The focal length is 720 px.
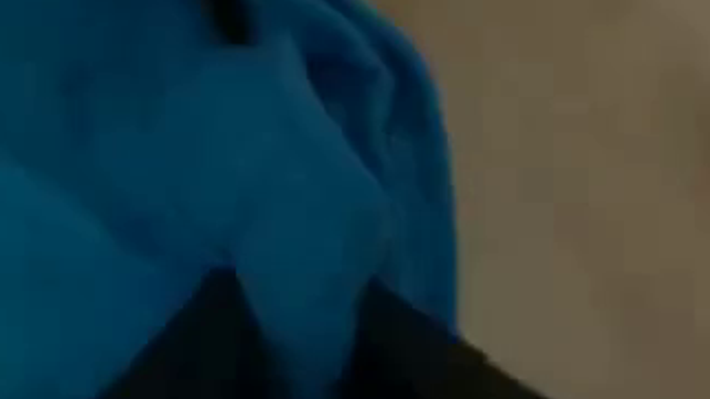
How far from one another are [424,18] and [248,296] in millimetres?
93

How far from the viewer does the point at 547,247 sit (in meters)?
0.155

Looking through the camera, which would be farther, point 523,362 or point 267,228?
point 523,362

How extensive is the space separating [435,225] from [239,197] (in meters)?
0.045

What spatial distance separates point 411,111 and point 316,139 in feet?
0.105

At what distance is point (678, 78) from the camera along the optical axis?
170 millimetres

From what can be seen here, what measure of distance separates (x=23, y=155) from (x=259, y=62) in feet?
0.157

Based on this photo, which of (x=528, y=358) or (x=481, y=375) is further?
(x=528, y=358)

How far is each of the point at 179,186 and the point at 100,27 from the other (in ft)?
0.138

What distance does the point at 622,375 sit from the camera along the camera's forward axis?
149 mm

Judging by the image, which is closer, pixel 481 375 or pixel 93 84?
pixel 481 375

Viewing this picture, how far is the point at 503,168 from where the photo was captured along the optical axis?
16.0 cm

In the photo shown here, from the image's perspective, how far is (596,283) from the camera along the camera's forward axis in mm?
154

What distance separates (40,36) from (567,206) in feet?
0.375

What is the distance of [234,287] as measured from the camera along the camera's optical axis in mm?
98

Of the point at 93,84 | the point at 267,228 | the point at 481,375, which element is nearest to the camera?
the point at 481,375

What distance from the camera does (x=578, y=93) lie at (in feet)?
0.547

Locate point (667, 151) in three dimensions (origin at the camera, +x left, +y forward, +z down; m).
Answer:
(-0.066, 0.164, -0.011)

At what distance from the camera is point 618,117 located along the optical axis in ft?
0.544

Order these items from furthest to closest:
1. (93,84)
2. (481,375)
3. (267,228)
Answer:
(93,84) → (267,228) → (481,375)

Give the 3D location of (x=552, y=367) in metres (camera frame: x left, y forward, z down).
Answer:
(-0.038, 0.148, 0.033)

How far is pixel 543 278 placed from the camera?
0.502 ft

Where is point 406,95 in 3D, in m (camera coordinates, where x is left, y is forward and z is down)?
(-0.009, 0.136, -0.019)
